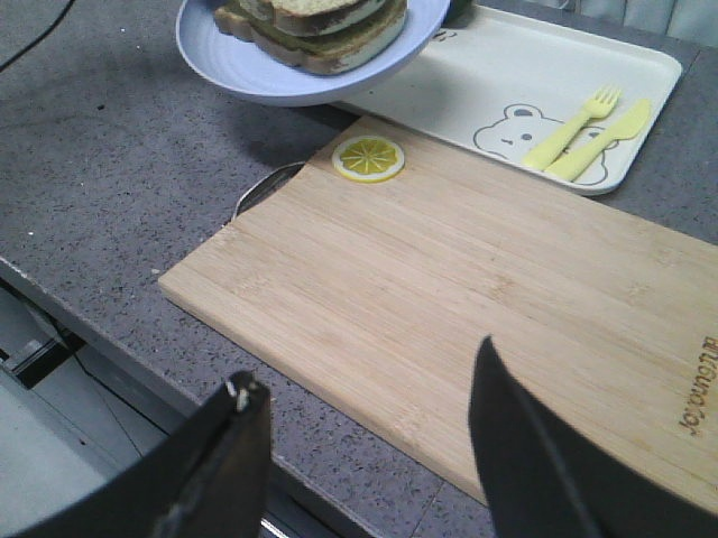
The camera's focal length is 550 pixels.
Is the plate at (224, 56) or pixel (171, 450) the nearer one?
Closer: pixel (171, 450)
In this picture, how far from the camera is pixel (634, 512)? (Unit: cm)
6.4 cm.
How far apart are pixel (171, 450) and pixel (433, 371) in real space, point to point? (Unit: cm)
I get 24.2 cm.
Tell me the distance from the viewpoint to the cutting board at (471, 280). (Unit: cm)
I'd estimate 35.7 cm.
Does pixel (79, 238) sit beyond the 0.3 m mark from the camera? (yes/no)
Yes
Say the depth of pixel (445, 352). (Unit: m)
0.319 m.
